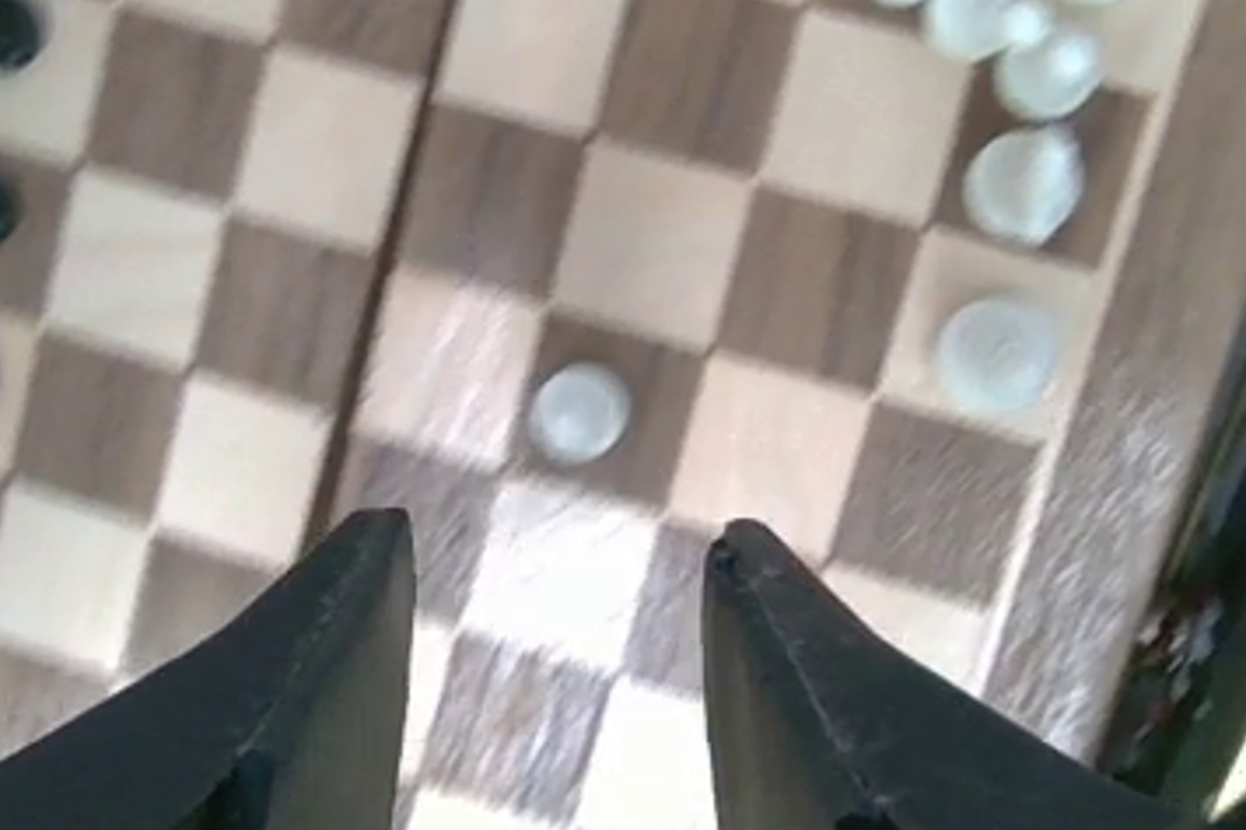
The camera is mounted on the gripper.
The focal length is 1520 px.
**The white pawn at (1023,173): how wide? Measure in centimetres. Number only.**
1.9

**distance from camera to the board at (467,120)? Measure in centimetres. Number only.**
26.6

